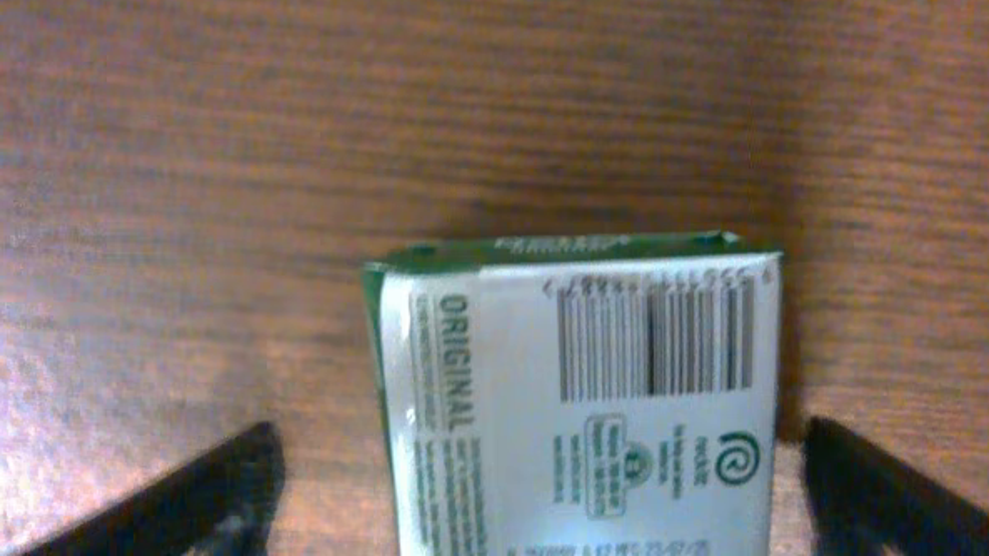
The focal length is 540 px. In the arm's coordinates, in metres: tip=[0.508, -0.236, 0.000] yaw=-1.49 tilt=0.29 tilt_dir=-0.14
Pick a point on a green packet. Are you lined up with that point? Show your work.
Green packet: pixel (576, 349)
Where the gripper would land: (527, 452)
Offset right in the picture ~ 0.005 m
Offset up in the picture ~ 0.026 m
Picture right, in the arm's axes = (cos(yaw), sin(yaw)) = (cos(-1.49), sin(-1.49)) = (0.081, -0.997)
Picture up, in the arm's axes = (-sin(yaw), cos(yaw)) = (0.997, 0.081)
Move = offset right * picture right + offset up * picture up = 0.005 * (0.081, -0.997) + 0.026 * (0.997, 0.081) = (0.026, -0.003) m
New position = tip + move = (0.508, -0.236) + (0.026, -0.003) = (0.534, -0.239) m
Length of the move = sqrt(0.026**2 + (-0.003)**2) = 0.026 m
Lined up (within 0.02 m)? 0.026 >= 0.02, so no
